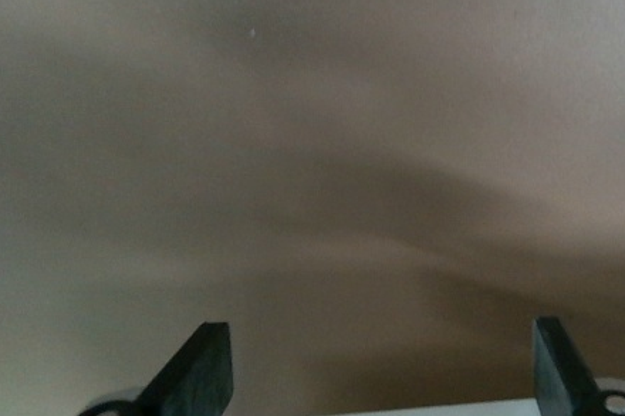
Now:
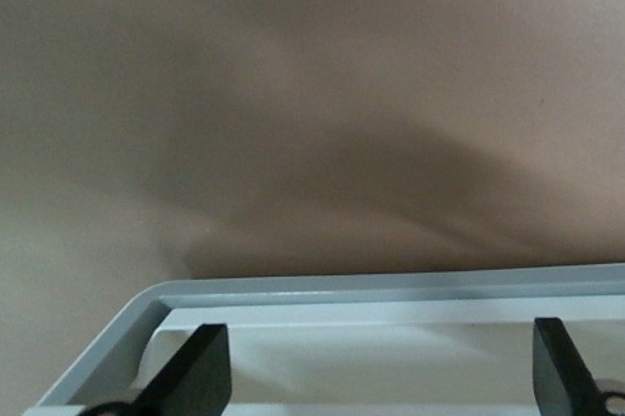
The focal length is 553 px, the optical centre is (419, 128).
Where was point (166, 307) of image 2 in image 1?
out of view
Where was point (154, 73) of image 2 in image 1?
[235, 301]
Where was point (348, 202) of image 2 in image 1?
[405, 398]
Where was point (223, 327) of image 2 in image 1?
on the gripper
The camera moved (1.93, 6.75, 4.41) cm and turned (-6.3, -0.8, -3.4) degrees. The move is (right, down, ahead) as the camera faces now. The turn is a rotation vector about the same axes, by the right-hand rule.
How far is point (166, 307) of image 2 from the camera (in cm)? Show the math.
Match in image 1: out of view, so can't triangulate
Depth ≈ 24.8 cm
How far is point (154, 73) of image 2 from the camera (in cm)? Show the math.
Match in image 1: (235, 301)
Lens distortion: small
Corrected for the turn = (235, 301) rotated by (6.3, 0.8, 3.4) degrees = (240, 225)
Disparity in y = 225 - 73 = 152 px
Pixels from centre = 225 - 128 = 97 px
Depth = (focal length × move down - pixels from centre × move ahead) / disparity = (553 × 6.75 - 97 × 4.41) / 152 = (3732.75 - 427.77) / 152 = 3304.98 / 152 = 21.7 cm
